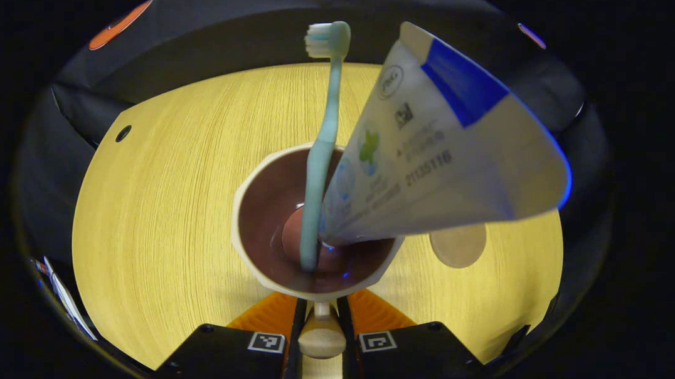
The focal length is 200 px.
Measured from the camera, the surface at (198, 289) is 11.9 cm away.
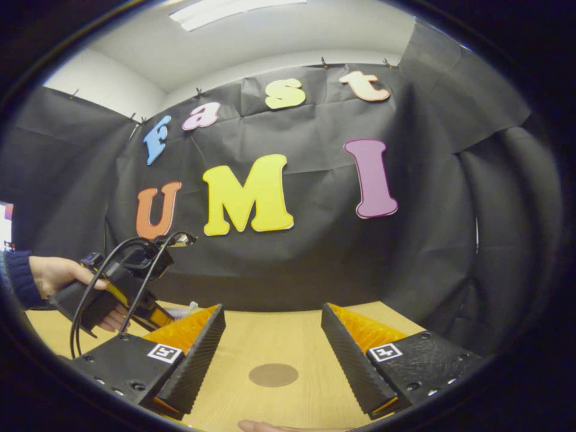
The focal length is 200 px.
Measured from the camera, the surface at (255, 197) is 69.8 cm away.
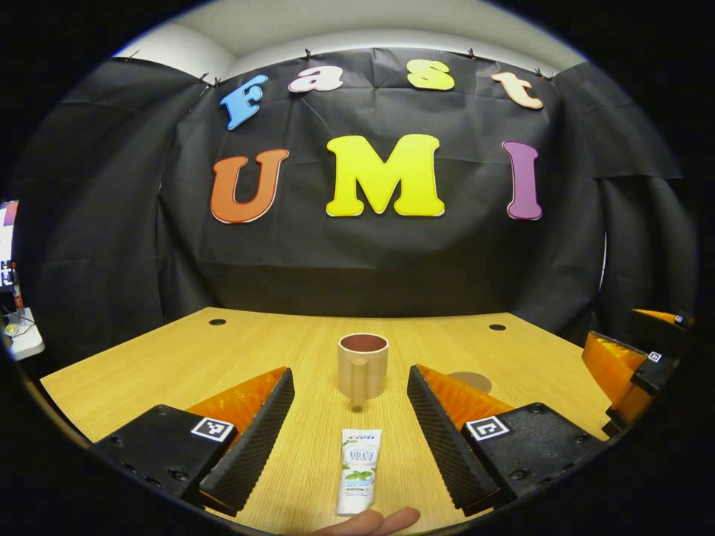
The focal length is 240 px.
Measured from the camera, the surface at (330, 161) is 66.9 cm away.
